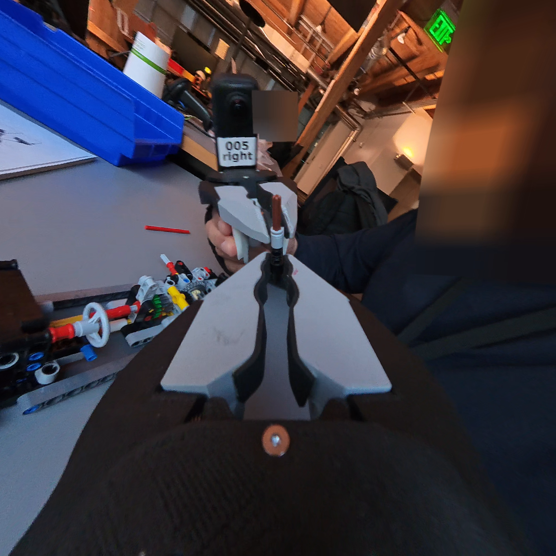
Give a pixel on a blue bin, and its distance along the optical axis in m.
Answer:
[75,99], 0.323 m

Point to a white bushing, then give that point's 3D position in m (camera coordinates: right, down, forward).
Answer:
[276,237], at (-0.001, -0.023, 0.134)

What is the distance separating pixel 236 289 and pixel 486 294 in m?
0.267

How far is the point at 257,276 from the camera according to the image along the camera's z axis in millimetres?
109

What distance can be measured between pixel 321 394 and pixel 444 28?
4.581 meters

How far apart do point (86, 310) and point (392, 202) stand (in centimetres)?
152.8

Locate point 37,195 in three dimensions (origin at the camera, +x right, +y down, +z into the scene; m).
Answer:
(-0.238, -0.082, 0.231)

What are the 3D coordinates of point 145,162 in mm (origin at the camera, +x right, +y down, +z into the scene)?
(-258, -225, 456)

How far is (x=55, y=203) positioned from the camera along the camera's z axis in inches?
9.32

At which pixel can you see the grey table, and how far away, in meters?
(90, 210), 0.259 meters

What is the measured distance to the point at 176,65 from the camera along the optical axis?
408.9 centimetres

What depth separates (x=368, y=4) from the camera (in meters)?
2.812

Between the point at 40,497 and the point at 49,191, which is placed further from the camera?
the point at 49,191

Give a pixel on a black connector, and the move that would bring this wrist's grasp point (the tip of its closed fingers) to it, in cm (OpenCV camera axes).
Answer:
(276, 261), offset (-0.1, 0.5, -1.4)

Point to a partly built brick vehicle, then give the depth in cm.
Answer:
(99,318), 12.0 cm

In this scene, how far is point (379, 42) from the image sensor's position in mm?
3359

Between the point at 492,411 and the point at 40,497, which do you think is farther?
the point at 492,411

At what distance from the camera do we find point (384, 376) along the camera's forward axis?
2.63 inches

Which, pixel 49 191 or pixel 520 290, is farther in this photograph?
pixel 49 191

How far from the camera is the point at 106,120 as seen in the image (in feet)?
1.101

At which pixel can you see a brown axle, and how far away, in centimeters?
(276, 210), 12.4 centimeters

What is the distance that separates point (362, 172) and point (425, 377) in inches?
54.28

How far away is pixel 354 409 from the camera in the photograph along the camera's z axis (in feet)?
0.198
